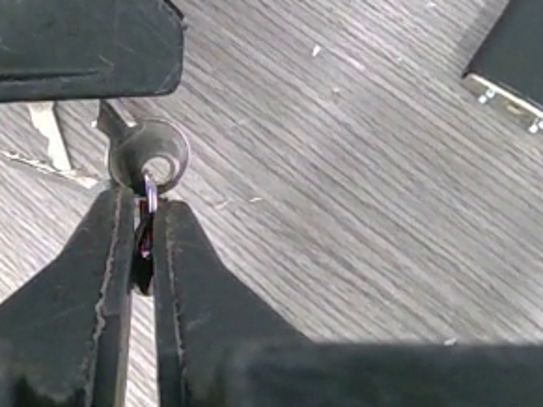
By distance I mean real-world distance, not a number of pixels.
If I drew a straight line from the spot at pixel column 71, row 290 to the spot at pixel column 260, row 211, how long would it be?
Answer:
161 millimetres
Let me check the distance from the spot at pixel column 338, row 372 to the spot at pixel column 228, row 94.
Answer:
226 millimetres
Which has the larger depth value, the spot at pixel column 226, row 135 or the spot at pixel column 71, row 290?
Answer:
the spot at pixel column 226, row 135
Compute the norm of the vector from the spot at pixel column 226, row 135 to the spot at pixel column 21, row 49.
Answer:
141 millimetres
